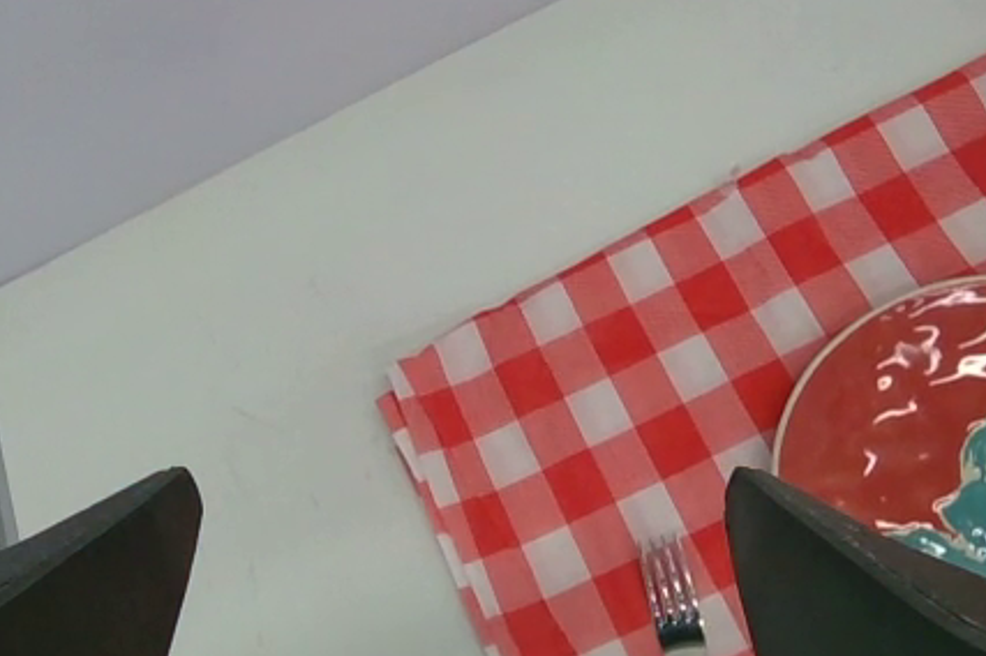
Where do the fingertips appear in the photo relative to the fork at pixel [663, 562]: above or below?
Above.
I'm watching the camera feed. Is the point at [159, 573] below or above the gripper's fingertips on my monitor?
Below.
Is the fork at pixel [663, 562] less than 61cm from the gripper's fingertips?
Yes.
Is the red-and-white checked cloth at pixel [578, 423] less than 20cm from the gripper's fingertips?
No.
